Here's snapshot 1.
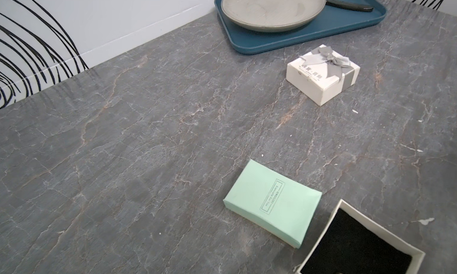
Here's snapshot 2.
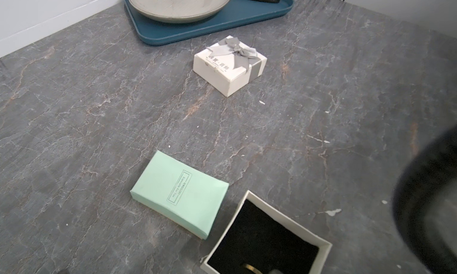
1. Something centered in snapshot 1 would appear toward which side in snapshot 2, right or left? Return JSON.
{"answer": "left"}
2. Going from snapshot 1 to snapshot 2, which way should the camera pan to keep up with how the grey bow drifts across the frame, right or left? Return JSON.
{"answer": "left"}
